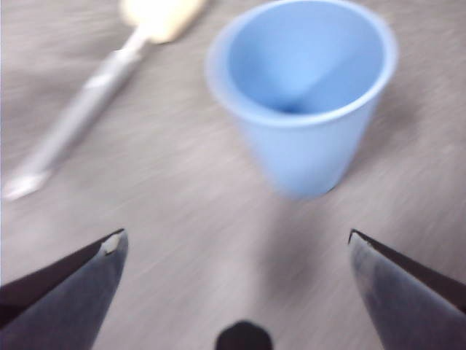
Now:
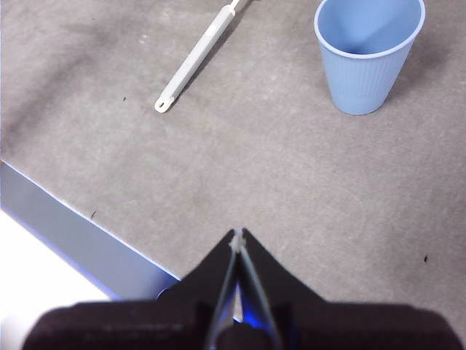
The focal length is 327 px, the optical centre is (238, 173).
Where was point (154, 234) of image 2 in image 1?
out of view
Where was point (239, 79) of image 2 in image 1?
[137, 147]
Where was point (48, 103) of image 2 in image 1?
out of view
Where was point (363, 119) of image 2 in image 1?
[314, 204]
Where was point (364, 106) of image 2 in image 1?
[313, 189]
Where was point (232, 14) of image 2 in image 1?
[132, 61]
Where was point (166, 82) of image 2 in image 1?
[32, 153]
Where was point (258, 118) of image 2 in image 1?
[162, 205]
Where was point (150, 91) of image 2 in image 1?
[5, 166]
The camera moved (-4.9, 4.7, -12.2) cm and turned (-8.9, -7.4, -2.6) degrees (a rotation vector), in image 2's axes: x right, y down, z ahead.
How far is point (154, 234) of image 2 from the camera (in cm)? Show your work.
In image 1: out of view, so can't triangulate
Estimated depth ≈ 35.7 cm
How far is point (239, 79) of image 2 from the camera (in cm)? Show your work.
In image 1: (137, 147)
Lens distortion: small
Corrected for the turn = (137, 147) rotated by (8.9, 7.4, 2.6) degrees = (182, 93)
Disparity in x = 182 - 239 = -57 px
Pixels from centre = 182 - 238 = -56 px
Depth = (focal length * move right - pixels from centre * move ahead) / disparity = (327 * (-4.9) - (-56) * (-12.2)) / (-57) = (-1602.3 - 683.2) / (-57) = -2285.5 / (-57) = 40.1 cm
